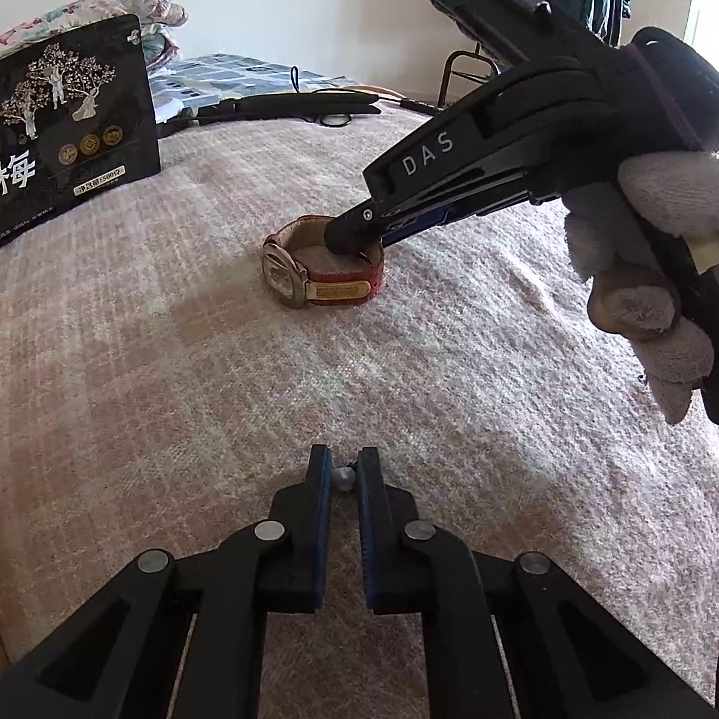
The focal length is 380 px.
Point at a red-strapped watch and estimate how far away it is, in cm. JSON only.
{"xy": [300, 267], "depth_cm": 16.0}
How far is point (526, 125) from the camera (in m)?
0.073
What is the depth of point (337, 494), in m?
0.120
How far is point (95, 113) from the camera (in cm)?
19.7
